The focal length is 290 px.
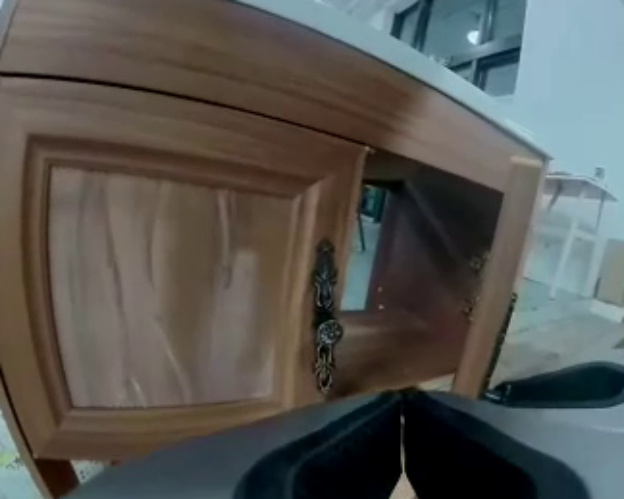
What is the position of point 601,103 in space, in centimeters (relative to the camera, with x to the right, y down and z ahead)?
(233.3, -129.5, 148.8)

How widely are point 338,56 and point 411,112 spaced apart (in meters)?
0.083

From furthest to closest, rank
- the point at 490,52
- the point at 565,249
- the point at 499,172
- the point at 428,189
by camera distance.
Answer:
1. the point at 490,52
2. the point at 565,249
3. the point at 428,189
4. the point at 499,172

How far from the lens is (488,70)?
2.979 meters

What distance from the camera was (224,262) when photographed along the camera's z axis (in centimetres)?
22.5

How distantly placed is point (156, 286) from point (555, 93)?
10.640 ft

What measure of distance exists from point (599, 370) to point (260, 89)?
30.4 centimetres

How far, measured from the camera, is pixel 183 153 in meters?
0.196

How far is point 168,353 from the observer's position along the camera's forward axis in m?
0.223

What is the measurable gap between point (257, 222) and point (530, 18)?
392.3 centimetres

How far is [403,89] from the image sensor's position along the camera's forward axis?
23.3 cm

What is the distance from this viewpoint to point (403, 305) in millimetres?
608

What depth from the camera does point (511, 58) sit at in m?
2.643

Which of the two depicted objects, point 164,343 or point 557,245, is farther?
point 557,245

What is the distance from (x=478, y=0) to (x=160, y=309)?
5.318 m

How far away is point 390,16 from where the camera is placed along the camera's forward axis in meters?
4.955

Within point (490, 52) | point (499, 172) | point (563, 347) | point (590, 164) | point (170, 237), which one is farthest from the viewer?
point (490, 52)

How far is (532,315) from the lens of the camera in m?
1.120

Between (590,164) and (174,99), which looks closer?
(174,99)

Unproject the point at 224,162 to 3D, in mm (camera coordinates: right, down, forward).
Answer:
(-63, -60, 206)

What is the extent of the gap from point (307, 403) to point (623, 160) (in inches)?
107.37

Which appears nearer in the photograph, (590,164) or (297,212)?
(297,212)

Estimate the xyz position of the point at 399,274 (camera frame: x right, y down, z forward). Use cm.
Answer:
(19.4, 5.7, 63.0)
